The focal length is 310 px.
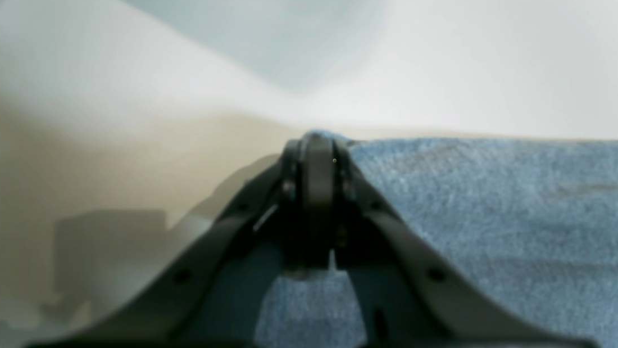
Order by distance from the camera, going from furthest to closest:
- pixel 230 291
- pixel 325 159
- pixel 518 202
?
1. pixel 518 202
2. pixel 325 159
3. pixel 230 291

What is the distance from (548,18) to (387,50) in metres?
0.098

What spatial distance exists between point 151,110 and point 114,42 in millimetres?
40

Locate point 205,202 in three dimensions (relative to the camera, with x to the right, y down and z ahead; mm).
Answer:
(-52, 14, 155)

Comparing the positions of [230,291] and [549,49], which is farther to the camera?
[549,49]

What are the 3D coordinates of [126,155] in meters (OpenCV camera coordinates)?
(-0.091, -0.009, 0.153)

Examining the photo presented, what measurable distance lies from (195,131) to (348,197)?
0.099m

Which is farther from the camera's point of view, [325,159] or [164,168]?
[164,168]

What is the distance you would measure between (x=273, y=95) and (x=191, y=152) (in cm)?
5.1

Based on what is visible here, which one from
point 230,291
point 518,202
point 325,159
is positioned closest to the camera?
point 230,291

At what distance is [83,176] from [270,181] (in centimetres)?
11.4

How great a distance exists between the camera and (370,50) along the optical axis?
0.539ft

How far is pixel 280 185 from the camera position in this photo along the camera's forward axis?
9.5 cm

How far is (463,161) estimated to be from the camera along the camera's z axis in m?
0.142

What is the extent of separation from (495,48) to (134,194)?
0.208 metres

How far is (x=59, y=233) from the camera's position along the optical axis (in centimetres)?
14.9

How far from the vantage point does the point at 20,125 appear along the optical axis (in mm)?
151

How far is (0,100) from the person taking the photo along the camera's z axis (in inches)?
5.93

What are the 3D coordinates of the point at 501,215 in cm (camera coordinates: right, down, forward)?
(9.1, 1.9, 14.2)

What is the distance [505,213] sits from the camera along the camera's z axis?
142 millimetres

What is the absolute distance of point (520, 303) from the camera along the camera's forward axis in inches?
5.67

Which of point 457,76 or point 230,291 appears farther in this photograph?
point 457,76

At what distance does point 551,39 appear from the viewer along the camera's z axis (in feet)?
0.564
